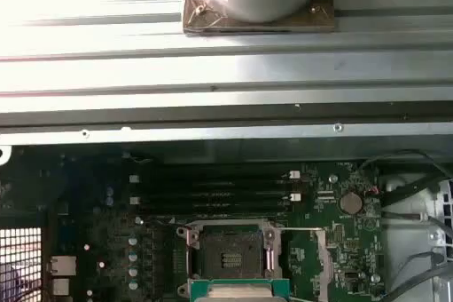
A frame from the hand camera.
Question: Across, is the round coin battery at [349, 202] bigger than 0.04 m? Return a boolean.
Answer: false

